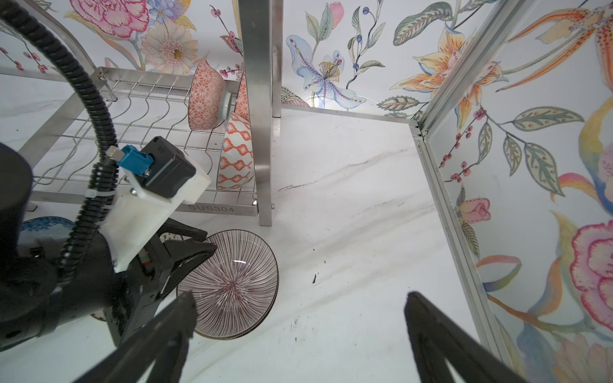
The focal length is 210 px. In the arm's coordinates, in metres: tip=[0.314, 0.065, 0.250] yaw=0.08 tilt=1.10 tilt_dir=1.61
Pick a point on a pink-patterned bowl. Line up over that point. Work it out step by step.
Pink-patterned bowl: at (235, 173)
Going straight down, the gripper lands at: (281, 332)
Offset right in the picture ≈ -0.074 m
Offset up in the picture ≈ 0.169 m
Picture right, in the arm's axes = (cos(yaw), sin(yaw)) = (cos(0.08), sin(0.08)) = (0.997, 0.080)
Picture up, in the arm's axes = (-sin(yaw), cos(yaw)) = (-0.080, 0.997)
Move = offset right × picture right + offset up × picture up = -0.074 × (0.997, 0.080) + 0.169 × (-0.080, 0.997) = (-0.087, 0.163) m
Goal = tip + move = (0.314, 0.065) + (-0.087, 0.163) = (0.227, 0.228) m
Length of the move = √((-0.087)² + 0.163²) = 0.185 m
Lined up before moving (within 0.02 m)? 0.185 ≥ 0.02, so no
